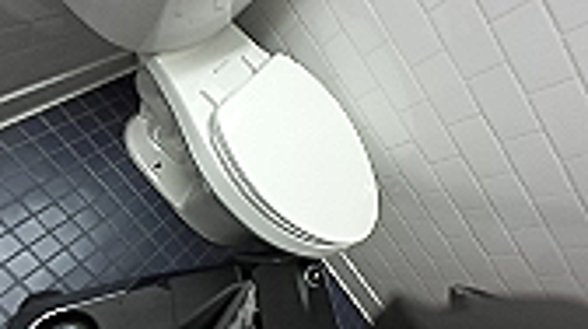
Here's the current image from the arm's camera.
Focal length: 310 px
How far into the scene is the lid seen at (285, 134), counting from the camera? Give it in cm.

It's 63.5 cm away.

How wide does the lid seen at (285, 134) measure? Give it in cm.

Maybe 41.7 cm.

